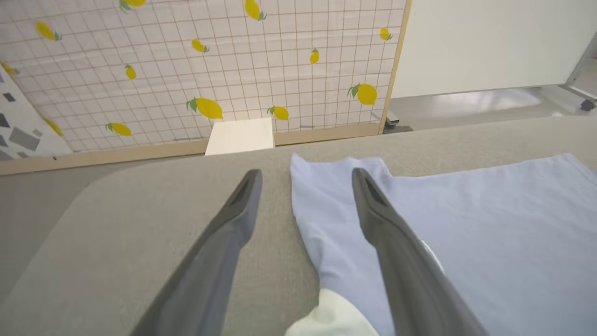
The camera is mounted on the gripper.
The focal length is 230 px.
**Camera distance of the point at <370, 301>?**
~0.191 meters

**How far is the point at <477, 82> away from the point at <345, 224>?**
~1.257 meters

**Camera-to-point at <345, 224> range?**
~0.260 meters

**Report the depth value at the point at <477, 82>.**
~1.085 meters

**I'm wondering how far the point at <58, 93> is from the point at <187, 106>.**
~0.408 meters

